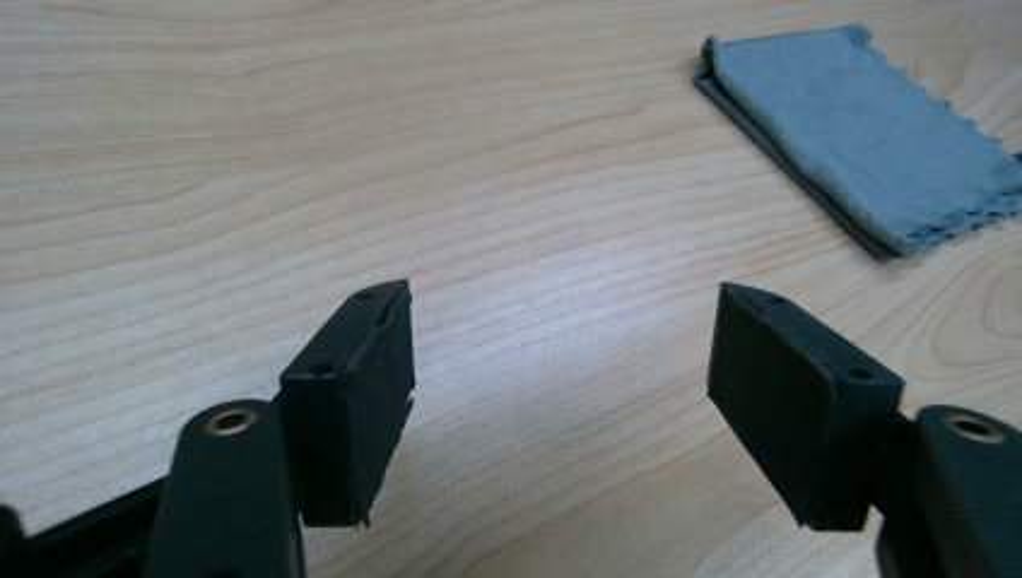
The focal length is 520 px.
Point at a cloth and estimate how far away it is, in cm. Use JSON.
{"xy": [859, 136], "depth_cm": 21.8}
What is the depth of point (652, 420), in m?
0.130
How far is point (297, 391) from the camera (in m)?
0.066
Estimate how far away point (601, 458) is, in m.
0.122
